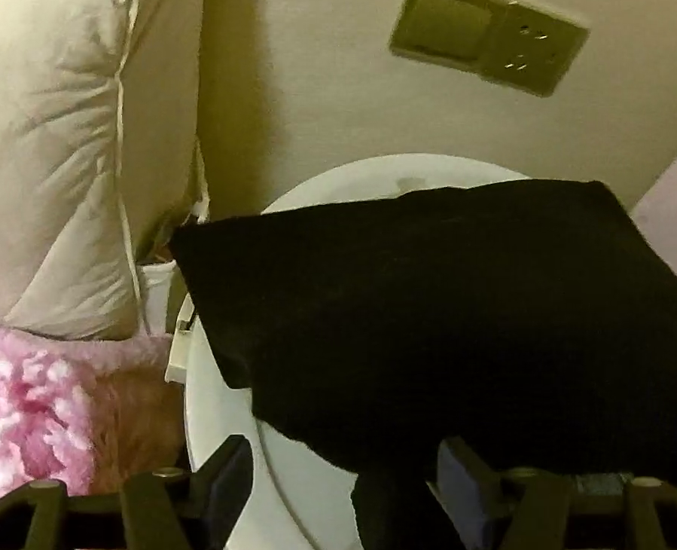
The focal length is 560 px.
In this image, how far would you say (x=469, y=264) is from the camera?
1.099 ft

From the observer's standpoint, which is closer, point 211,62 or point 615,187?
point 211,62

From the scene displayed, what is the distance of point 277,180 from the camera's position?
0.608 meters

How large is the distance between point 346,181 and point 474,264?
20.4 centimetres

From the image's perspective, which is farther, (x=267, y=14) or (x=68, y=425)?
(x=267, y=14)

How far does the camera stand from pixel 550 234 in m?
0.384

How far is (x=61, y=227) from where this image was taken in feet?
1.176

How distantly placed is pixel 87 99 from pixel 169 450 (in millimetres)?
333

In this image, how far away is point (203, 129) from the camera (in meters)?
0.540

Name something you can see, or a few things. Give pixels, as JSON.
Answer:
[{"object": "round white stool", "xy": [236, 420]}, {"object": "folded black garment", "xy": [454, 313]}]

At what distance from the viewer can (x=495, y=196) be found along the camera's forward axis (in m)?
0.413

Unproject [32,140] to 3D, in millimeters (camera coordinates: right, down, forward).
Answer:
(-185, -85, 302)

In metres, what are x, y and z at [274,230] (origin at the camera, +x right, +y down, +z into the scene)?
(-0.045, -0.031, 0.395)

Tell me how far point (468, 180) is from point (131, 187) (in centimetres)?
31.3

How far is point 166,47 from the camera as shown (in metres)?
0.368

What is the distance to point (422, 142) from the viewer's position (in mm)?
571

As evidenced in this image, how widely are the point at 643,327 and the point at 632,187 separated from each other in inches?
12.69

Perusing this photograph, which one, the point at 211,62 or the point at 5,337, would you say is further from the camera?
the point at 211,62
